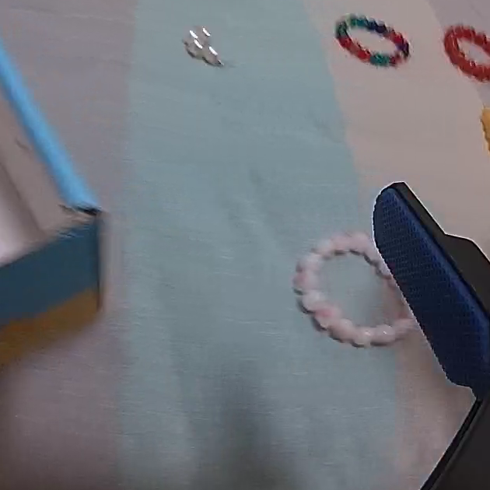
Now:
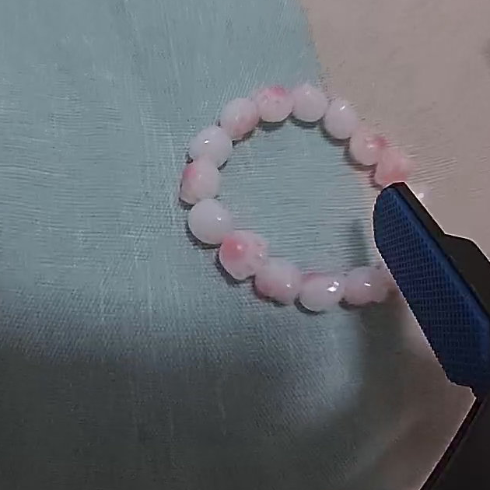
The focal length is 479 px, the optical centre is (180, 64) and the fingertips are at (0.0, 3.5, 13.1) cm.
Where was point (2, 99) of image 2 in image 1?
[199, 233]
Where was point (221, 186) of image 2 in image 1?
[317, 283]
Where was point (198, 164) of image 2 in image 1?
[304, 272]
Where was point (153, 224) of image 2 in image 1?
[283, 302]
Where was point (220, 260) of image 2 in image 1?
[317, 319]
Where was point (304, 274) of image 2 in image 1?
[357, 325]
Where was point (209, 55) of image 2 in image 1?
[309, 212]
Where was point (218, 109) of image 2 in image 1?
[314, 243]
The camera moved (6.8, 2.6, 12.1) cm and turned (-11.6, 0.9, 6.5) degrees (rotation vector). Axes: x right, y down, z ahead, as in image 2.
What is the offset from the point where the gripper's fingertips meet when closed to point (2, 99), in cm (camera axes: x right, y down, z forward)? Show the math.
In image 1: (199, 233)
Lens distortion: small
Without the rotation = (199, 233) rotated by (11.6, -0.9, -6.5) degrees = (203, 127)
Parallax in x = 203 - 2 = 201 px
Pixels from centre = 203 - 180 = 23 px
Depth = (focal length · move right - pixels from centre · move ahead) / parallax = (479 · 6.8 - 23 · 12.1) / 201 = (3257.2 - 278.3) / 201 = 2978.9 / 201 = 14.8 cm
Right of the camera ≈ -5.8 cm
Down from the camera ≈ 1.2 cm
From the fingertips = (right, down, depth) - fingertips = (-5.8, 1.2, 14.8) - (0.0, 3.5, 13.1) = (-5.8, -2.3, 1.7) cm
Between the fingers? no
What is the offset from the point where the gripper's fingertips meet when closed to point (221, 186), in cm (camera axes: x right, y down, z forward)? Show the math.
In image 1: (317, 283)
Lens distortion: too large to triangulate
Estimated depth ≈ 13.0 cm
Right of the camera = (x - centre x) · depth / focal length = (221 - 180) · 13.0 / 479 = 1.1 cm
Down from the camera = (y - centre y) · depth / focal length = (186 - 64) · 13.0 / 479 = 3.3 cm
From the fingertips = (right, down, depth) - fingertips = (1.1, 3.3, 13.0) - (0.0, 3.5, 13.1) = (1.1, -0.2, -0.1) cm
Between the fingers? yes
